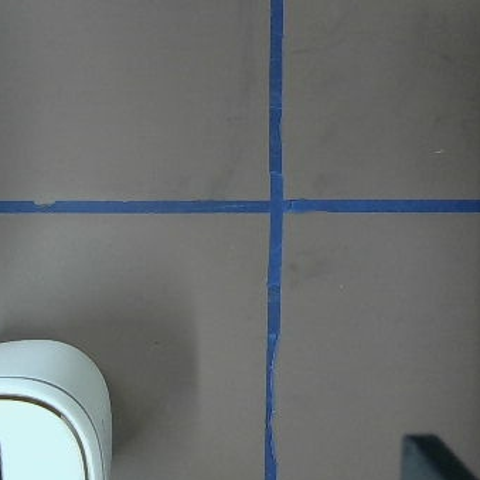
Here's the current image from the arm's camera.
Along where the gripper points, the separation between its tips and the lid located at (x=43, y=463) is 21.9 centimetres.
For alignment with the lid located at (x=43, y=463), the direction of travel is left.
